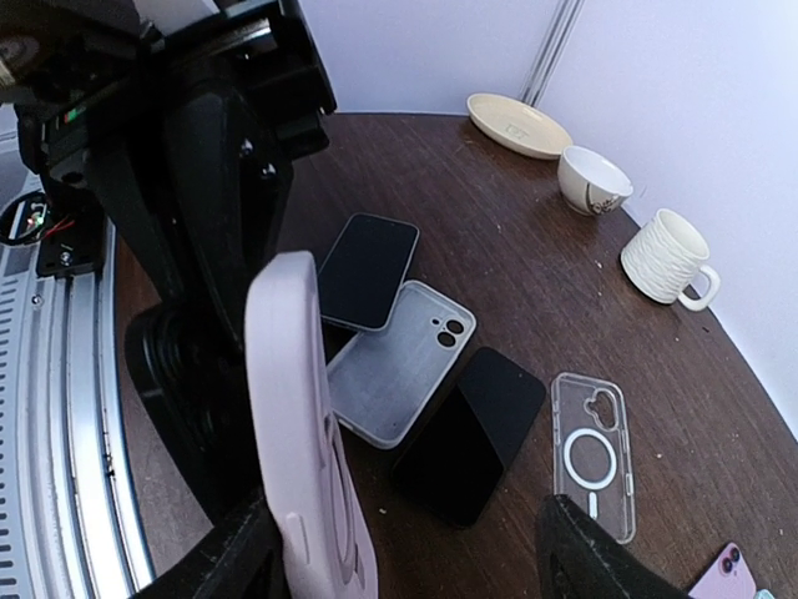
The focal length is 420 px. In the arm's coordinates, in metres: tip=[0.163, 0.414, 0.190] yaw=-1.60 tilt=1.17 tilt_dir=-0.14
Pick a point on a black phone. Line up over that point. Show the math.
Black phone: pixel (450, 471)
Spot straight below the gripper: (340, 575)
Error right in the image ~ 0.072 m
Error up in the image ~ 0.076 m
Image right, in the arm's axes = (cos(yaw), sin(yaw)) = (cos(-1.60), sin(-1.60)) = (-0.029, -1.000)
Image up, in the arm's axes = (-sin(yaw), cos(yaw)) = (1.000, -0.029)
Move = error right * image right + error up * image up = 0.072 * (-0.029, -1.000) + 0.076 * (1.000, -0.029) = (0.074, -0.074) m
Goal = tip + move = (0.163, 0.414) + (0.074, -0.074) = (0.237, 0.340) m
Length of the move = sqrt(0.074**2 + (-0.074)**2) = 0.105 m
Lined up before moving (within 0.02 m)? 0.105 >= 0.02, so no
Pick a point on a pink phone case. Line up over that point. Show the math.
Pink phone case: pixel (718, 583)
Spot straight below the gripper: (340, 575)
Error right in the image ~ 0.330 m
Error up in the image ~ -0.048 m
Image right, in the arm's axes = (cos(yaw), sin(yaw)) = (cos(-1.60), sin(-1.60)) = (-0.029, -1.000)
Image up, in the arm's axes = (-sin(yaw), cos(yaw)) = (1.000, -0.029)
Move = error right * image right + error up * image up = 0.330 * (-0.029, -1.000) + (-0.048) * (1.000, -0.029) = (-0.058, -0.329) m
Goal = tip + move = (0.163, 0.414) + (-0.058, -0.329) = (0.105, 0.085) m
Length of the move = sqrt((-0.058)**2 + (-0.329)**2) = 0.334 m
Lined up before moving (within 0.02 m)? 0.334 >= 0.02, so no
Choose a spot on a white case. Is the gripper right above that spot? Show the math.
White case: pixel (389, 371)
Spot straight below the gripper: (340, 575)
Error right in the image ~ 0.028 m
Error up in the image ~ 0.154 m
Image right, in the arm's axes = (cos(yaw), sin(yaw)) = (cos(-1.60), sin(-1.60)) = (-0.029, -1.000)
Image up, in the arm's axes = (-sin(yaw), cos(yaw)) = (1.000, -0.029)
Move = error right * image right + error up * image up = 0.028 * (-0.029, -1.000) + 0.154 * (1.000, -0.029) = (0.153, -0.032) m
Goal = tip + move = (0.163, 0.414) + (0.153, -0.032) = (0.316, 0.382) m
Length of the move = sqrt(0.153**2 + (-0.032)**2) = 0.156 m
Lined up (within 0.02 m)? 0.156 >= 0.02, so no
